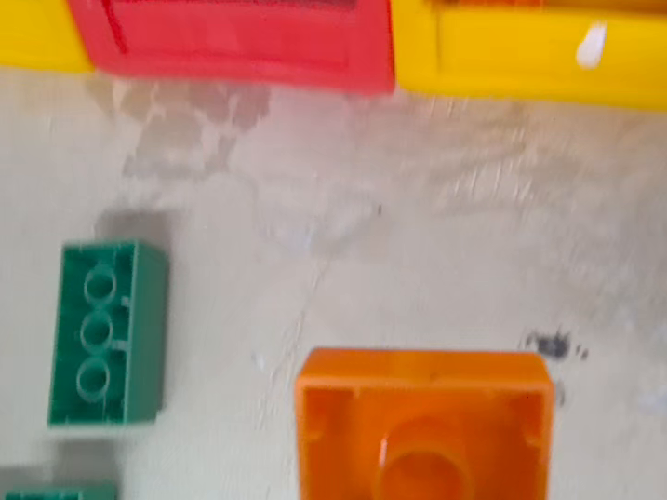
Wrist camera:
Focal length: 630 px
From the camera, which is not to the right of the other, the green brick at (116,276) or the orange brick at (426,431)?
The green brick.
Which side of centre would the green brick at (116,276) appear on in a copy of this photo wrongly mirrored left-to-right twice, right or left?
Left.
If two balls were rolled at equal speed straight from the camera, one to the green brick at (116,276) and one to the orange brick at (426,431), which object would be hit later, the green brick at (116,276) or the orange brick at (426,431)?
The green brick.
